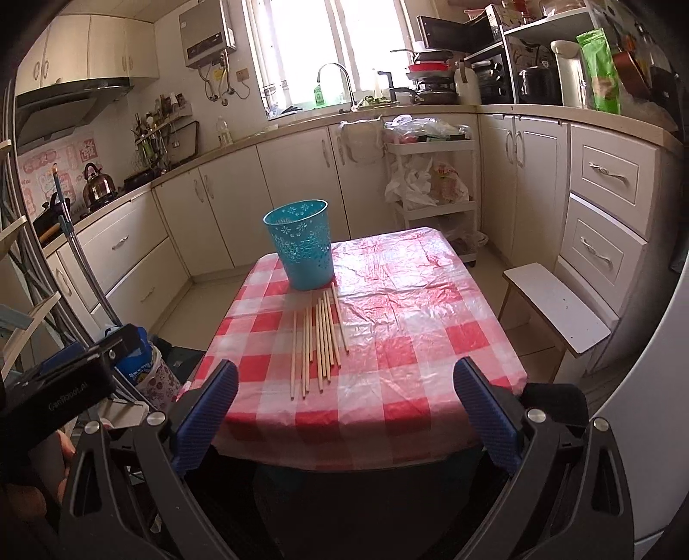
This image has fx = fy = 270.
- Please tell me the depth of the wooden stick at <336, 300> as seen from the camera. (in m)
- That's 0.494 metres.
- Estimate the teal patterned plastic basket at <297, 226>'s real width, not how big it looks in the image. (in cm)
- About 10.7 centimetres across.
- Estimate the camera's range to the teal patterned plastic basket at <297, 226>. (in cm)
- Roughly 45.5 centimetres.
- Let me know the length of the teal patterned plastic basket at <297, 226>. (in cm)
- It comes to about 19.3 centimetres.
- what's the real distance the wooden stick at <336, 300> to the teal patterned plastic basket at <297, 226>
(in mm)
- roughly 153 millimetres
